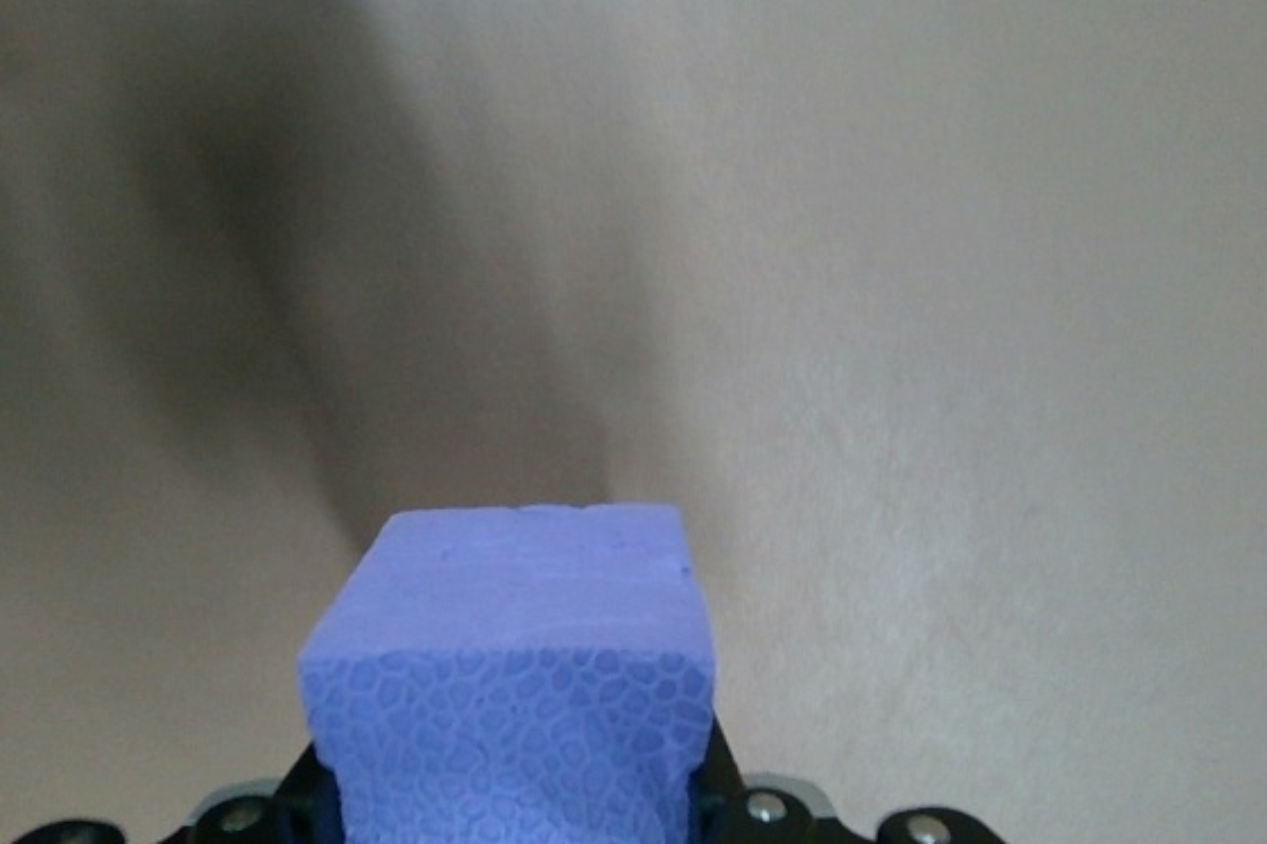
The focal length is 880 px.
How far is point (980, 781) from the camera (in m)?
0.23
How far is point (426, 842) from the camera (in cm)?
12.6
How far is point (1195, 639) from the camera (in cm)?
22.0
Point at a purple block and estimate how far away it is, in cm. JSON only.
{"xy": [505, 677], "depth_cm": 12.2}
